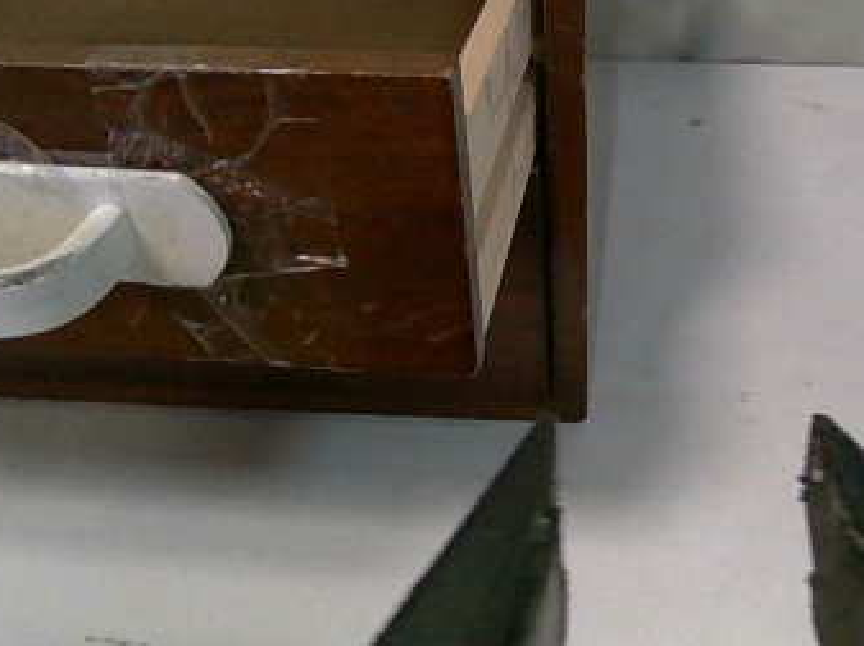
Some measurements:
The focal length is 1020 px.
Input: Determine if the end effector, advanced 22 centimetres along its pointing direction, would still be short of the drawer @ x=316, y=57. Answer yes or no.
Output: no
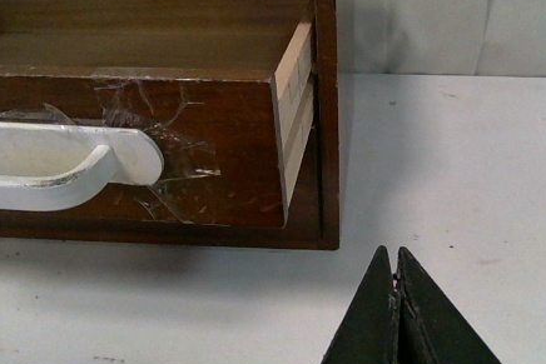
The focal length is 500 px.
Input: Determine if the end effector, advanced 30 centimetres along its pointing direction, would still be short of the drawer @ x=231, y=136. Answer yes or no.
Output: no
